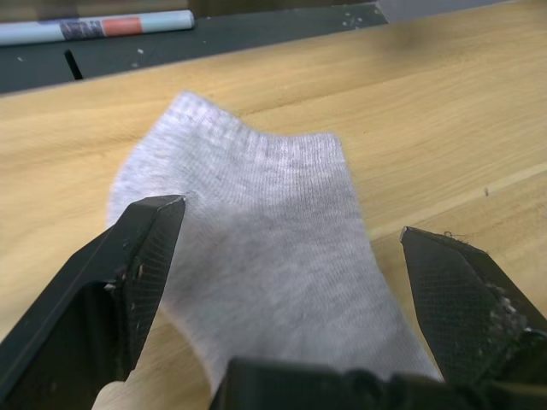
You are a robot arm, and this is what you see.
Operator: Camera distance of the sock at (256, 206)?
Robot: 13.1 centimetres
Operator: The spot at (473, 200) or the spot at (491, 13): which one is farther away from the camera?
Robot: the spot at (491, 13)
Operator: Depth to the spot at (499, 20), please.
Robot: 25.9 centimetres
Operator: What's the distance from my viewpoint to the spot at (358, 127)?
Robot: 19.1 centimetres
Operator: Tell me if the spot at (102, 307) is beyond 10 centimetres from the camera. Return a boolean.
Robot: false
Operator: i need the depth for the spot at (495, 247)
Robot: 16.9 centimetres
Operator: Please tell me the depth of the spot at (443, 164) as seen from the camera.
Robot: 18.8 centimetres
